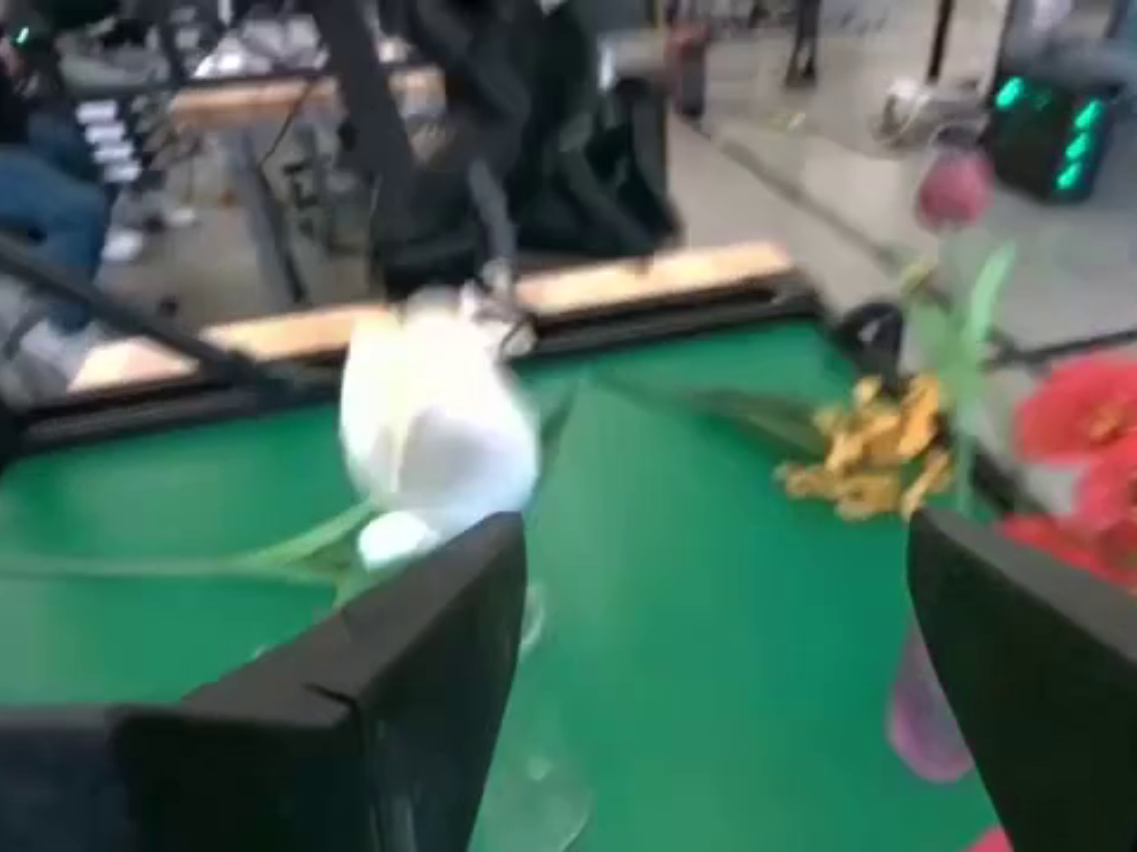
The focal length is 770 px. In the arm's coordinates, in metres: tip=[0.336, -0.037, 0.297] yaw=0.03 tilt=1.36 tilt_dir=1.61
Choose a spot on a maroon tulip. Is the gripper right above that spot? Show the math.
Maroon tulip: pixel (953, 199)
Spot straight below the gripper: below the picture
Offset right in the picture ≈ 0.159 m
Offset up in the picture ≈ 0.319 m
Picture right, in the arm's axes = (cos(yaw), sin(yaw)) = (cos(0.03), sin(0.03)) = (1.000, 0.030)
Picture up, in the arm's axes = (-sin(yaw), cos(yaw)) = (-0.030, 1.000)
Move = offset right × picture right + offset up × picture up = 0.159 × (1.000, 0.030) + 0.319 × (-0.030, 1.000) = (0.149, 0.324) m
Target = tip + move = (0.336, -0.037) + (0.149, 0.324) = (0.485, 0.287) m
Distance to move = √(0.149² + 0.324²) = 0.357 m
Lined up (within 0.02 m)? 0.357 ≥ 0.02, so no
